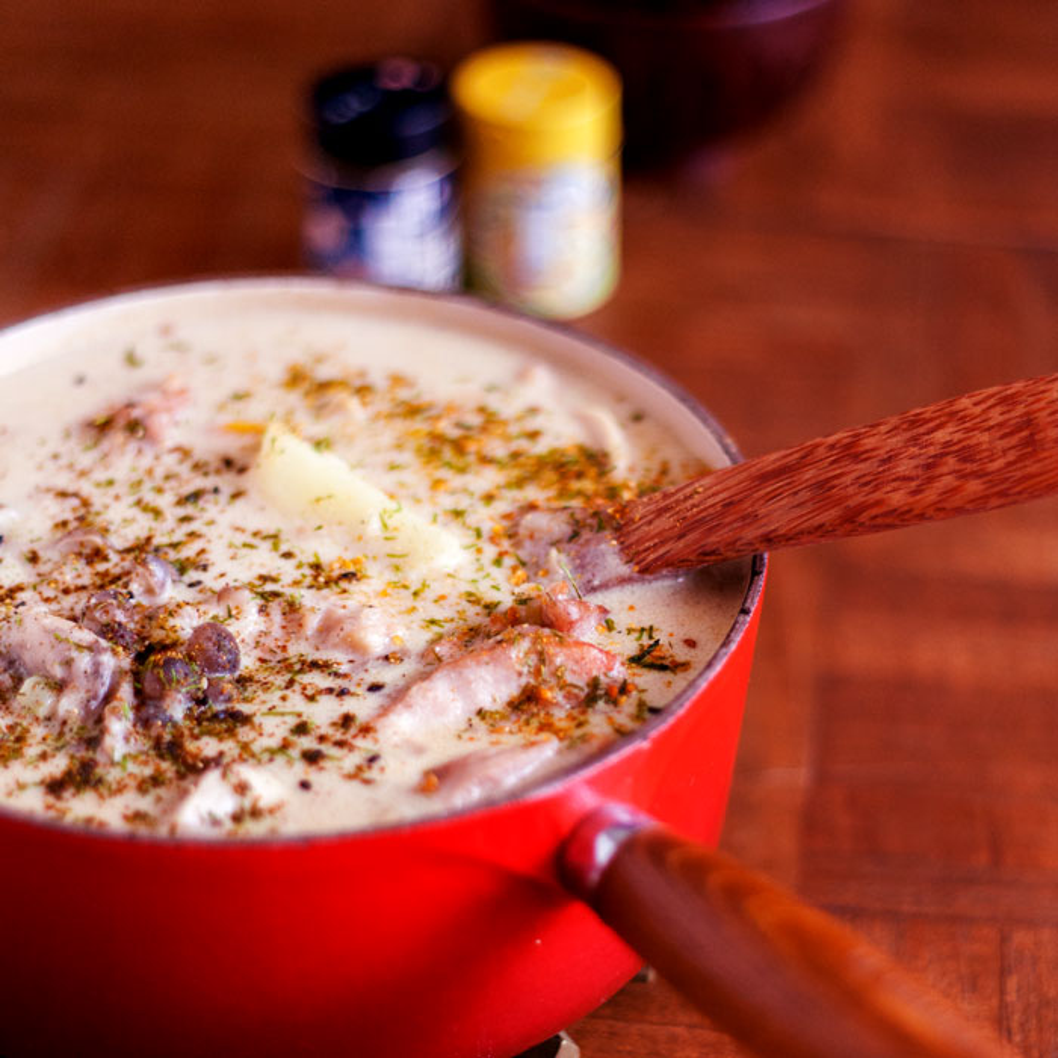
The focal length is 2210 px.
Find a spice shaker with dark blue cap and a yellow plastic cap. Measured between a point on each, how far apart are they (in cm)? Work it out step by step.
Spice shaker with dark blue cap: pixel (384, 176), depth ≈ 58.5 cm
Yellow plastic cap: pixel (537, 105), depth ≈ 59.7 cm
Difference across the image ≈ 4.6 cm
Depth difference = 59.7 - 58.5 = 1.2 cm
Distance = √(difference across the image² + depth difference²) = √(4.6² + 1.2²) = 4.8 cm
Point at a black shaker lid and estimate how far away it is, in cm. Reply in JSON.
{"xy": [381, 111], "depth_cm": 58.9}
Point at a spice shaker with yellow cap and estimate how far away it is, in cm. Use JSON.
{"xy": [540, 176], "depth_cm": 59.2}
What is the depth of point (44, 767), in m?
0.385
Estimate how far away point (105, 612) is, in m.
0.405
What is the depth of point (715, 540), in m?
0.400
